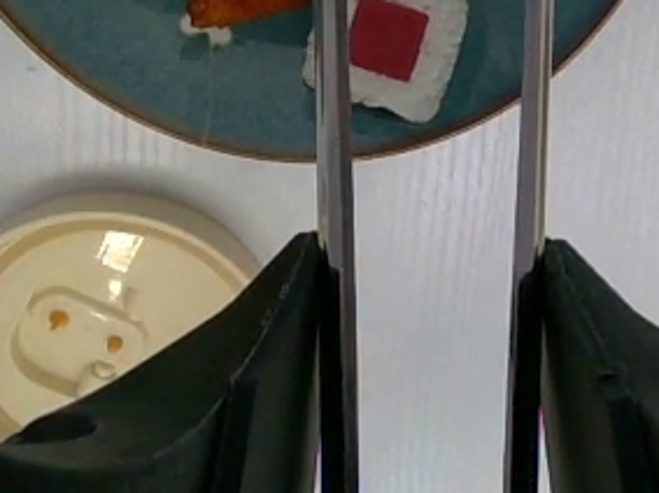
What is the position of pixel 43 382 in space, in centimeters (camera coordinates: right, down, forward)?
(-10.1, 4.8, 34.8)

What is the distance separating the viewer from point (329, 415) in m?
0.134

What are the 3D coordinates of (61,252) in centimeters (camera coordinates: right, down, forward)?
(-8.9, 0.1, 32.2)

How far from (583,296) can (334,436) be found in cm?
4.3

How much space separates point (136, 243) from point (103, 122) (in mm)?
43

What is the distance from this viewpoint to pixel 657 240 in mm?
327

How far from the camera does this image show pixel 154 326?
1.106 feet

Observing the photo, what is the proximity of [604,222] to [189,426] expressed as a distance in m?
0.272

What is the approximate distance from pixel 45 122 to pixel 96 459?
259 millimetres

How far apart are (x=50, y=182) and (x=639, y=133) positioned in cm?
20.3

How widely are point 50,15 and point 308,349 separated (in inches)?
7.30

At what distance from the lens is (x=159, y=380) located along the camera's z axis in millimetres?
92

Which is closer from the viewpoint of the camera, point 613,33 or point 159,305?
point 613,33

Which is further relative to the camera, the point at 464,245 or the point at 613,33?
the point at 464,245

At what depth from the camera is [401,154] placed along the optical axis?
31.2cm

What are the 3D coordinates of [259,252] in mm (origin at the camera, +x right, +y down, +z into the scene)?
(-24, 1, 330)

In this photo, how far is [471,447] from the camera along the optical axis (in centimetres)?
36.9

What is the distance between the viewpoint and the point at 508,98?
274mm

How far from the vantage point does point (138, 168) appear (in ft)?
1.036

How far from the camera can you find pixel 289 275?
12.6 cm
